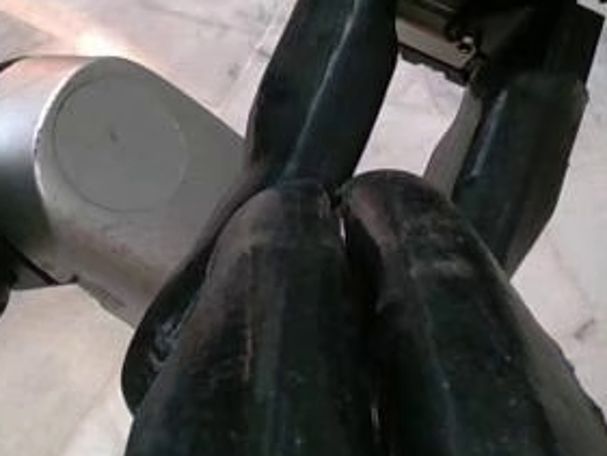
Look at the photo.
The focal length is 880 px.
[request] How much depth separates the point at [480, 161] from the point at [163, 223], in metres? Format: JSON
[reply] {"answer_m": 0.162}
[request] Looking at this photo, what's the depth of the point at [342, 81], in metres? Format: JSON
[reply] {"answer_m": 0.130}
[request] Estimate the real-world distance between the point at [335, 132] and the point at [530, 342]. I need it in metres. Format: JSON
[reply] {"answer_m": 0.068}
